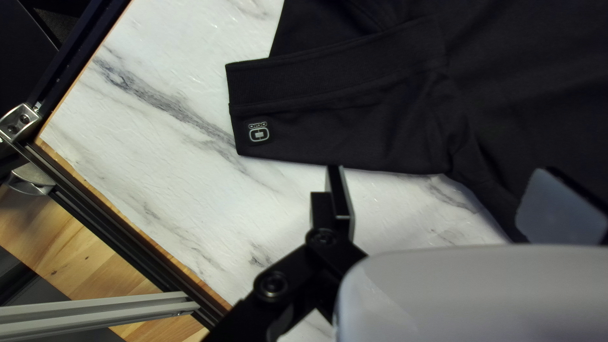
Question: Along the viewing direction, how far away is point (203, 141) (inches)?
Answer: approx. 11.3 inches

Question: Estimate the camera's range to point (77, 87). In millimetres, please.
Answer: approx. 284 millimetres

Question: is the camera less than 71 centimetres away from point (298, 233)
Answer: yes

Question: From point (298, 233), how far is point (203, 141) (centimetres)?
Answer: approx. 12.1 centimetres

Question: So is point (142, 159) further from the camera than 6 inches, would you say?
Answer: yes

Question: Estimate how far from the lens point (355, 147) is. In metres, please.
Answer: approx. 0.260 metres

